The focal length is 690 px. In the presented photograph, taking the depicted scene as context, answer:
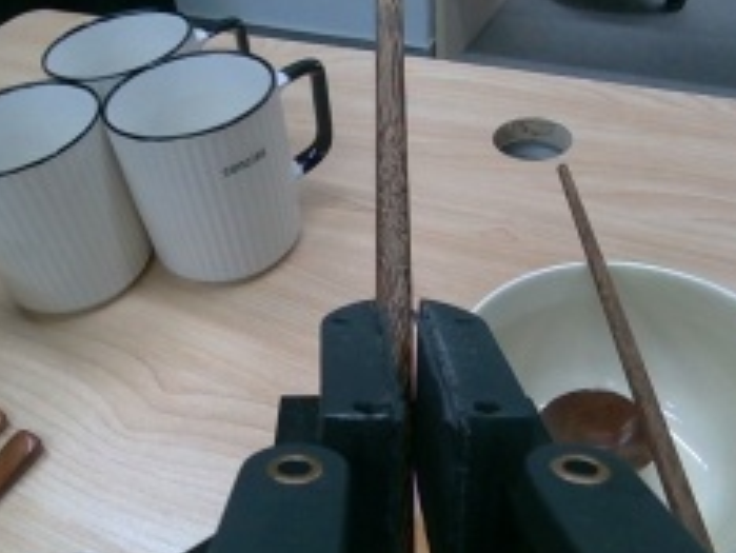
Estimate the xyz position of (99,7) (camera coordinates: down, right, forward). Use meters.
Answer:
(-0.613, -0.615, 1.574)

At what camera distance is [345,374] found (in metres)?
0.083

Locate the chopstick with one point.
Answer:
[393, 140]

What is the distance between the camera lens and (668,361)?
26.7 cm

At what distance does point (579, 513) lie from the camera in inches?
2.47

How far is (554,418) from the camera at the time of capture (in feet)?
0.863

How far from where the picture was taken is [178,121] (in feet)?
1.232

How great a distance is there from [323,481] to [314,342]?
27.3 cm

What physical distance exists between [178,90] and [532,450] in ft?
1.120

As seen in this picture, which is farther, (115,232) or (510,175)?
(510,175)

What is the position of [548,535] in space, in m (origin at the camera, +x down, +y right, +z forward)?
(0.024, 0.017, 0.063)

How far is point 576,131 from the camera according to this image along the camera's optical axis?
1.483ft

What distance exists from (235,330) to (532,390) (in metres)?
0.153

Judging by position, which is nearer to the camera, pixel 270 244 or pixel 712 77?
pixel 270 244

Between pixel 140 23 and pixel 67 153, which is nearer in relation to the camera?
pixel 67 153

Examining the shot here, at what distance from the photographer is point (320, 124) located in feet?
1.332

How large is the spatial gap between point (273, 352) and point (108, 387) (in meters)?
0.082

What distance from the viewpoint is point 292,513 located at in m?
0.062
